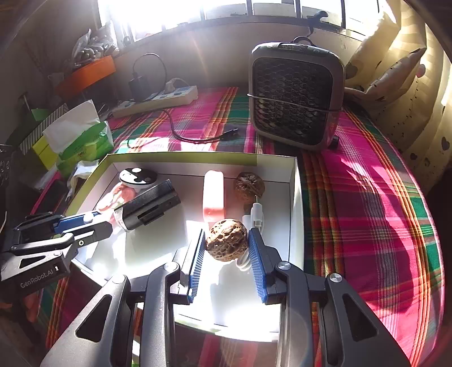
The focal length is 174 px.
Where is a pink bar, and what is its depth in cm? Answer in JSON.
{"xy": [213, 194], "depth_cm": 14.9}
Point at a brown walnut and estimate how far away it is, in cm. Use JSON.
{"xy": [226, 245], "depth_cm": 10.8}
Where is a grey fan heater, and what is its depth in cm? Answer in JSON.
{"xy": [297, 95], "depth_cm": 16.0}
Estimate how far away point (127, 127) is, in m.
0.340
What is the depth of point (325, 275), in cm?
11.1
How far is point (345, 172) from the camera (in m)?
0.178
